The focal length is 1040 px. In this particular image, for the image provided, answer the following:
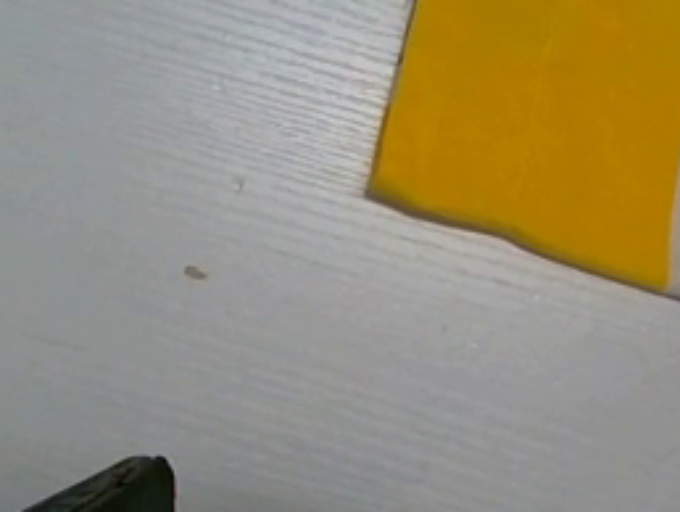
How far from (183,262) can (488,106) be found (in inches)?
4.13

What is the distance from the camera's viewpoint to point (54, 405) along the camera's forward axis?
0.320m

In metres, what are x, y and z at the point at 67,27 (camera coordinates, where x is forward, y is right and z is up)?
(0.325, -0.078, 0.066)

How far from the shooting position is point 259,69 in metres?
0.326

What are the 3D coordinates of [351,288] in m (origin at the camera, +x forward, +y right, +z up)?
(0.324, 0.004, -0.010)

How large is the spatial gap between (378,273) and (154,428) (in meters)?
0.083

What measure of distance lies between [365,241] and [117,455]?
0.099m

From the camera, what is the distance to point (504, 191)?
325 millimetres

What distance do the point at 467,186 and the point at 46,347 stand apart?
0.136 metres

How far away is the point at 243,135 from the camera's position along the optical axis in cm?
32.5

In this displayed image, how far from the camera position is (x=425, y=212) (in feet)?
1.064

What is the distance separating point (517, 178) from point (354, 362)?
0.253ft

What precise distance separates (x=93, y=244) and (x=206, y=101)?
0.054m

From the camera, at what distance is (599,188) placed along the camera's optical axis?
32.6cm

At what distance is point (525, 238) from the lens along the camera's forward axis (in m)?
0.324

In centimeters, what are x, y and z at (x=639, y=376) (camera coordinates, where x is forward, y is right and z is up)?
(32.5, 9.7, -3.9)

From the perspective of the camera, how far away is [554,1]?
327mm

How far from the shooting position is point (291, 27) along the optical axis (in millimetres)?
326
